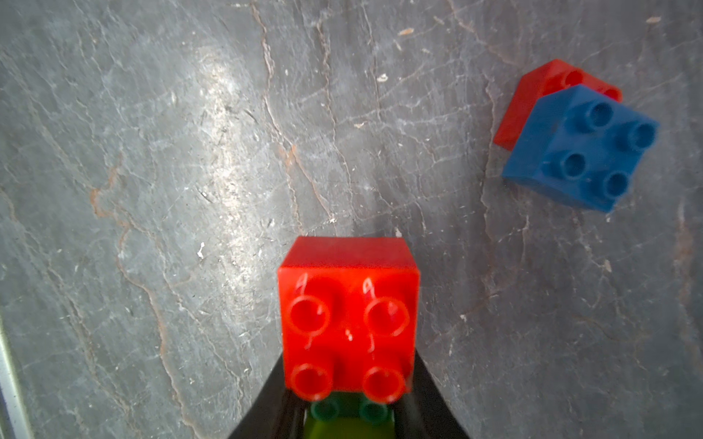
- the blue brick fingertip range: 11.1 centimetres
